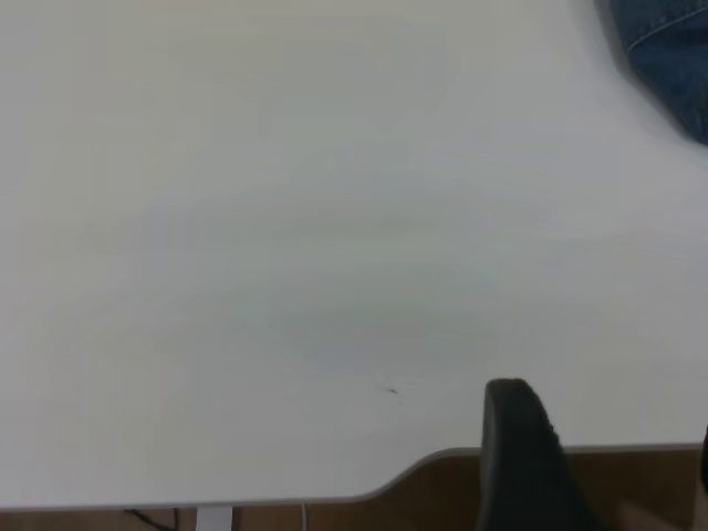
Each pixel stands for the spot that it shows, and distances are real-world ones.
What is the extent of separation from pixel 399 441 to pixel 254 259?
0.501 ft

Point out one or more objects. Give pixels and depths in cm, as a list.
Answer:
- pants (664, 50): 48.2 cm

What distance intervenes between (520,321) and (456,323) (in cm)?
4.0

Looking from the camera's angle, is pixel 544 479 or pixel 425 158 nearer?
pixel 544 479

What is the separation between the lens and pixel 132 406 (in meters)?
0.414

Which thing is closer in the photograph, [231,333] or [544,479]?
[544,479]

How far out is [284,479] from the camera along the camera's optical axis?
0.391 metres

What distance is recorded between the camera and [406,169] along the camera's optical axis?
474mm

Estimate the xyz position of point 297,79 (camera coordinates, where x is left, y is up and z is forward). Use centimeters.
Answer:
(4.8, 14.5, 50.6)

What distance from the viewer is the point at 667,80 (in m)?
0.477

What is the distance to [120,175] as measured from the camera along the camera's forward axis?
1.571ft

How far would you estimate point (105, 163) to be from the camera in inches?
19.03

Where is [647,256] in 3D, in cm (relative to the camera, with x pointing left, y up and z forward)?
(-18.5, 1.1, 44.3)

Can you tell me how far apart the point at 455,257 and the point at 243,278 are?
140mm

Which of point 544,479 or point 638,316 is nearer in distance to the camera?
point 544,479

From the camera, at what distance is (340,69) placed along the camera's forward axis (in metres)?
0.508

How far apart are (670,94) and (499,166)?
12.6 cm

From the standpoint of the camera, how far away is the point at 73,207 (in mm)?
470
